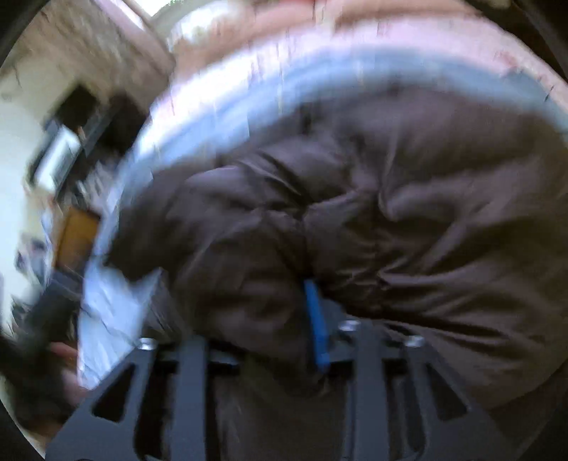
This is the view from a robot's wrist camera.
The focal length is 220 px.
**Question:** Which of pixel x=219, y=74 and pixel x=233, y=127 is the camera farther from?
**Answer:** pixel x=219, y=74

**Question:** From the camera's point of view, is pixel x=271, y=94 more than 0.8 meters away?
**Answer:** no

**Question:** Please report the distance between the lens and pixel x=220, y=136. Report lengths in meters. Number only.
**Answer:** 0.367

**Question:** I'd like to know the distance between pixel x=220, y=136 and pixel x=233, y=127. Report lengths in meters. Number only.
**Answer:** 0.029

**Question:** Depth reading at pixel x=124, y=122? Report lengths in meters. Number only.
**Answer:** 1.136

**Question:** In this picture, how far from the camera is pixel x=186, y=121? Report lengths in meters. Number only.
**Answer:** 0.429

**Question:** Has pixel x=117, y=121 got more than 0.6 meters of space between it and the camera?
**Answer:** yes

